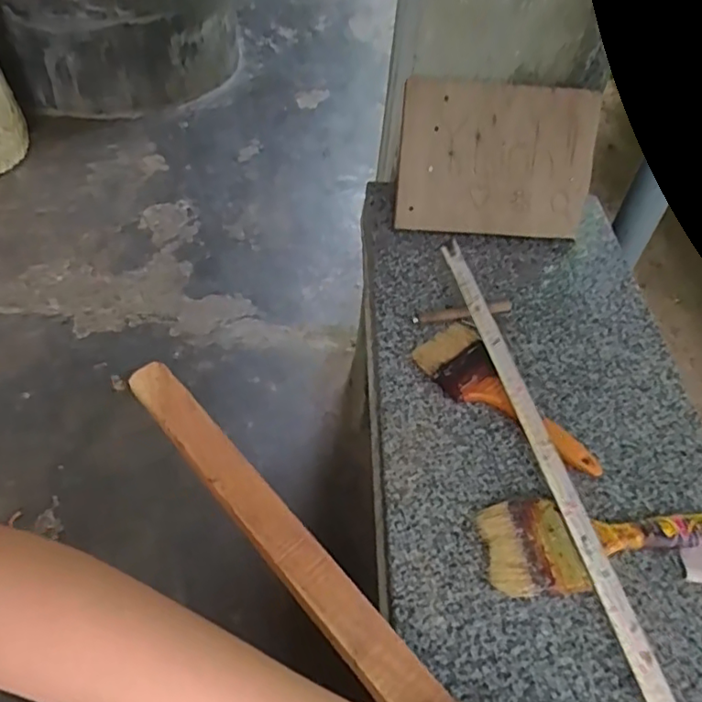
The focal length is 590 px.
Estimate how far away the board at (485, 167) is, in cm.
67.3
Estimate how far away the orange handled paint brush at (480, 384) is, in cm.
53.3
